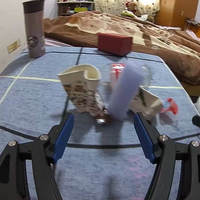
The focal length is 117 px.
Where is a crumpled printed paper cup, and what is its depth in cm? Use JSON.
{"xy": [82, 90], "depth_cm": 19.0}
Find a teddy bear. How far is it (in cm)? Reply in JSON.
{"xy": [131, 7], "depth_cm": 206.9}
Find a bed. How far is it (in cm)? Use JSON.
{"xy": [171, 44], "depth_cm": 82.9}
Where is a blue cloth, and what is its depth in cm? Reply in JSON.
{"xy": [9, 105], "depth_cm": 18.9}
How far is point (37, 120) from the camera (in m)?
0.180
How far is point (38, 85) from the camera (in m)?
0.248
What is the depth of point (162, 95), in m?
0.268
